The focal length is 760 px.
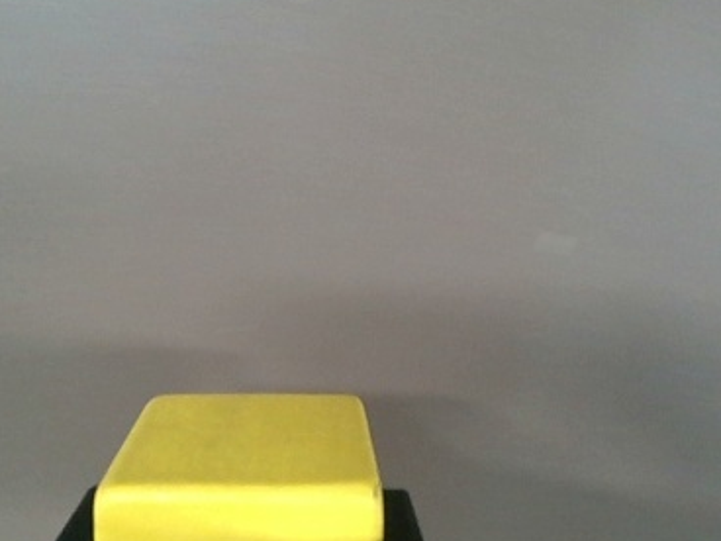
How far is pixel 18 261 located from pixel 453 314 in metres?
0.134

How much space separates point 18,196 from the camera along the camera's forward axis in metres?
0.223

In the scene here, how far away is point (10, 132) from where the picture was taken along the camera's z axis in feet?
0.721

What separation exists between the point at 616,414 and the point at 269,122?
136 millimetres

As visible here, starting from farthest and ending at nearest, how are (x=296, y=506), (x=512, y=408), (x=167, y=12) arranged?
(x=512, y=408)
(x=167, y=12)
(x=296, y=506)

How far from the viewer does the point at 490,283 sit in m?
0.229

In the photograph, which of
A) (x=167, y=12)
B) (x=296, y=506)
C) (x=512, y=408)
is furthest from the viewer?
(x=512, y=408)

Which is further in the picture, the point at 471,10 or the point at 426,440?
the point at 426,440

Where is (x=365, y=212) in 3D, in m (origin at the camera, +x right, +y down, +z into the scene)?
(0.001, -0.017, 0.225)

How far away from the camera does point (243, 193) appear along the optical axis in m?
0.224

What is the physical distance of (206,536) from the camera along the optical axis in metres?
0.135

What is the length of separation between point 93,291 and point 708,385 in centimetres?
18.8

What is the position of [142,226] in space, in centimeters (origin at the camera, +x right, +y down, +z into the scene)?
(-6.6, -1.3, 22.5)

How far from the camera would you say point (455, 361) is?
232mm

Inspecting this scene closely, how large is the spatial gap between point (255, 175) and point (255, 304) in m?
0.039

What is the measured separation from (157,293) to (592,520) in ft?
0.496

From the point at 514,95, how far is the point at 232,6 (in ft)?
0.279

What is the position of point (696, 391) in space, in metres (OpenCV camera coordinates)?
(0.100, 0.036, 0.235)

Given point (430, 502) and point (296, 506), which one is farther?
point (430, 502)

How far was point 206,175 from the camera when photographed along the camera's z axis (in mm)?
223

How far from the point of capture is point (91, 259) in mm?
226

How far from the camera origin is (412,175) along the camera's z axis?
223 mm
